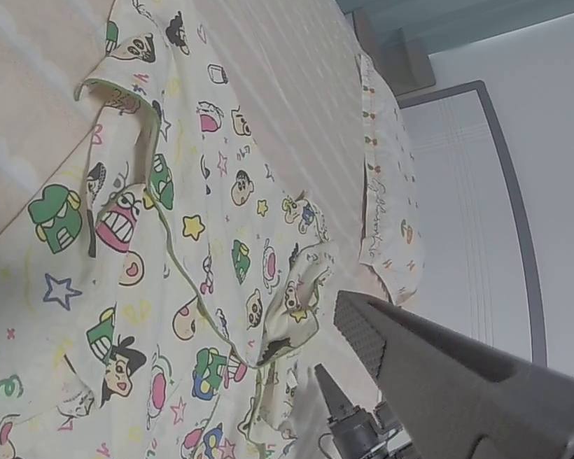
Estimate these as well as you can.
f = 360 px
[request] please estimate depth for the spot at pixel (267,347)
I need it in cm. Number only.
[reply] 45.7
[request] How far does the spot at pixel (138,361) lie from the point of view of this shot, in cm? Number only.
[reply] 26.7
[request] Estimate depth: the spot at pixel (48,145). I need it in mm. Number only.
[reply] 204
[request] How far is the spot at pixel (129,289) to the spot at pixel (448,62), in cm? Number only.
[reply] 181.5
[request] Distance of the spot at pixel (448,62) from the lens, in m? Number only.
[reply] 1.621
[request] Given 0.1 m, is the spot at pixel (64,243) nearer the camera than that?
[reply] No
